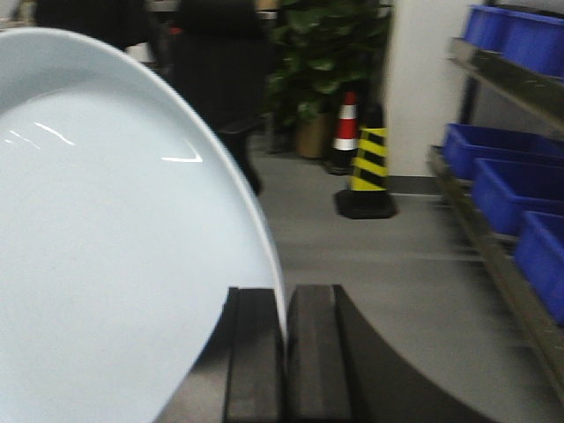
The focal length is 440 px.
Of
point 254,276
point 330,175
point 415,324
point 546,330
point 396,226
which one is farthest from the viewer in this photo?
point 330,175

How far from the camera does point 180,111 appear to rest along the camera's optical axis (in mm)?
146

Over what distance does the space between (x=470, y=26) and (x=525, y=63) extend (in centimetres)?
59.7

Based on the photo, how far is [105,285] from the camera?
16.1 centimetres

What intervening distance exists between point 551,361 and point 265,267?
4.361 feet

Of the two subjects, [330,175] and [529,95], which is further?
[330,175]

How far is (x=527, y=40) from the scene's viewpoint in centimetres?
150.9

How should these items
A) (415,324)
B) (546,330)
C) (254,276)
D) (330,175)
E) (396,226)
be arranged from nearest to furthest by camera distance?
(254,276) → (546,330) → (415,324) → (396,226) → (330,175)

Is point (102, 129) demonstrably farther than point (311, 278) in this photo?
No

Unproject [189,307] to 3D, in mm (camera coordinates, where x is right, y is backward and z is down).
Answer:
(-32, -153, 39)

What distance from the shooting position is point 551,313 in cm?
125.7

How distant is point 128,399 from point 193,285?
0.149 feet

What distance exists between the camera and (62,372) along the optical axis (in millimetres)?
160

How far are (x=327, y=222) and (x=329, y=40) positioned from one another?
104.4 cm

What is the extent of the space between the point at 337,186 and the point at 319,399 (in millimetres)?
2582

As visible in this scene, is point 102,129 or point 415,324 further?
point 415,324

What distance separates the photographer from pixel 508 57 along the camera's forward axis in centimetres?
163.9

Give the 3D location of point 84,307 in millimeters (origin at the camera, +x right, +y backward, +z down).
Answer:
(-73, -163, 41)

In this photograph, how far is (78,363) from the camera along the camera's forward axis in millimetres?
159

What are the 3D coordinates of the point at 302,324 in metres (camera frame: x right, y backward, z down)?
(0.004, -0.093, 0.027)

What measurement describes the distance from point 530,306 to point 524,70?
762mm

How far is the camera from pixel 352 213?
2.32 m

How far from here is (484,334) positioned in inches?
62.04
